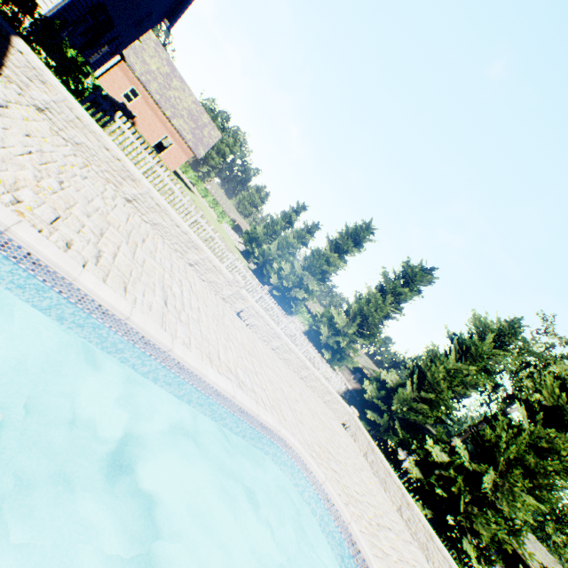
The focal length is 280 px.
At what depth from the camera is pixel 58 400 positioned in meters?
4.31

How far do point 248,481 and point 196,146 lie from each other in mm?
34795

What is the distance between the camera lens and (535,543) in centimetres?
2703

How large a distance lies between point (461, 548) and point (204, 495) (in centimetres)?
1276

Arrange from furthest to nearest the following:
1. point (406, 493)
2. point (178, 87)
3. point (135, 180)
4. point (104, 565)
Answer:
point (178, 87), point (406, 493), point (135, 180), point (104, 565)

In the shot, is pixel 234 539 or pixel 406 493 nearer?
pixel 234 539

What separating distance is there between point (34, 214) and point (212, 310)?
4898 mm

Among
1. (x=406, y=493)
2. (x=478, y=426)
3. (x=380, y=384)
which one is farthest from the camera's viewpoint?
(x=478, y=426)

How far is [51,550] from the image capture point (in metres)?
3.75

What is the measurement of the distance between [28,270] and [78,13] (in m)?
16.3

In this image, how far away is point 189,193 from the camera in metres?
34.2

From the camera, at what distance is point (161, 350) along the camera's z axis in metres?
4.53

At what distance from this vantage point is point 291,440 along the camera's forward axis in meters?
6.55

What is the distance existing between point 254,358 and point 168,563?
4.61 meters

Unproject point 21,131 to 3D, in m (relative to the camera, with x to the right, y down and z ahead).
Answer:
(-4.74, -2.75, 5.14)

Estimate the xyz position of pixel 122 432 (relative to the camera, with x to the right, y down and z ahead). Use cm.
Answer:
(-282, 260, 498)

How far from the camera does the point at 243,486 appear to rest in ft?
21.9

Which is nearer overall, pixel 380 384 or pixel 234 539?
pixel 234 539

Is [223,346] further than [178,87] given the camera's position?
No

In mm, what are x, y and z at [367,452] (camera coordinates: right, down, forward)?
(4185, 8392, 14172)

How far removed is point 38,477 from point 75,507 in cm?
73

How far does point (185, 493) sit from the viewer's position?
6242 mm

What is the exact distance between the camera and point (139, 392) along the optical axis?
474cm
